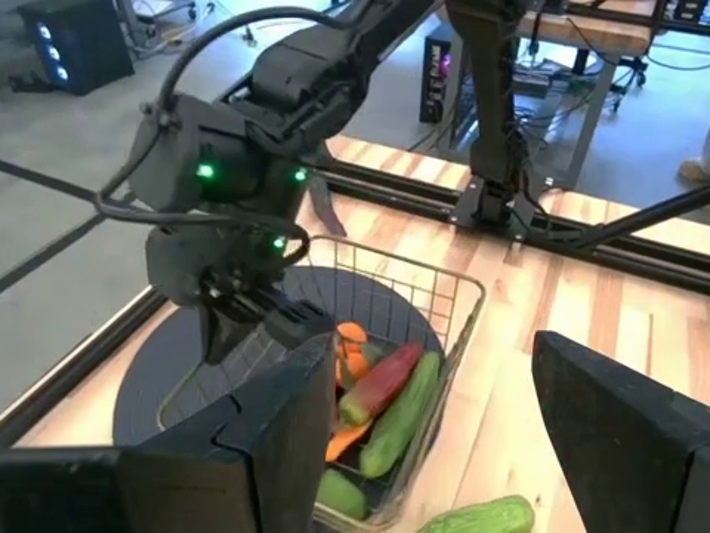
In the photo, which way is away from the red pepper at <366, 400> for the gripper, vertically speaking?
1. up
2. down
1.
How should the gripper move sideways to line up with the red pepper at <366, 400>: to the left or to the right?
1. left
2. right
1.
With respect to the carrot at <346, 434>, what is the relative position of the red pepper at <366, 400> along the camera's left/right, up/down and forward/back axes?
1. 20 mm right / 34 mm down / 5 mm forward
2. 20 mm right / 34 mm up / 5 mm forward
2.
